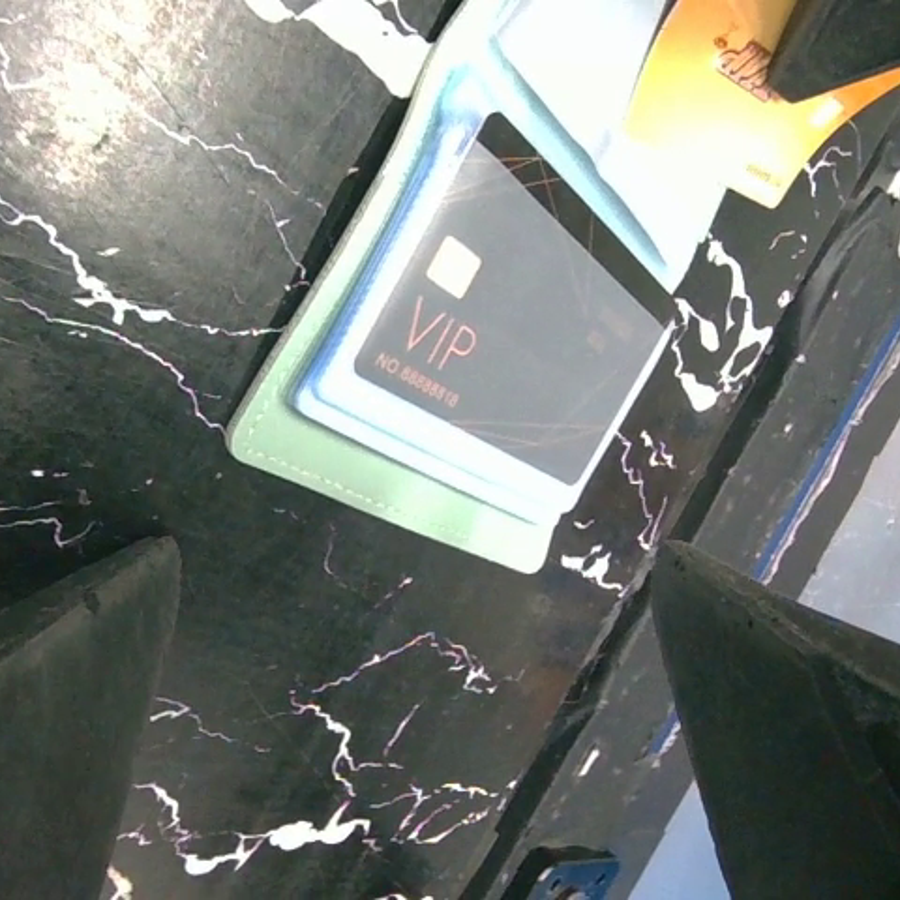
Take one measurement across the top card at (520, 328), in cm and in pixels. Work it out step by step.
True size ≈ 5.9 cm
Edges: (464, 430), (588, 208)
Apparent size = sqrt((588 - 464)^2 + (430 - 208)^2) = 254 px
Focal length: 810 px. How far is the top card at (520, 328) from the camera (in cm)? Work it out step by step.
Distance = focal length * true size / apparent size = 810 * 5.9 / 254 = 18.8 cm
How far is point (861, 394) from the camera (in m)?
0.344
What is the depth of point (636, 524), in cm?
26.2
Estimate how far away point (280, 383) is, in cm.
15.1
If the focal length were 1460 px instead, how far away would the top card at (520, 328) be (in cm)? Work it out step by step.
Distance = focal length * true size / apparent size = 1460 * 5.9 / 254 = 33.9 cm
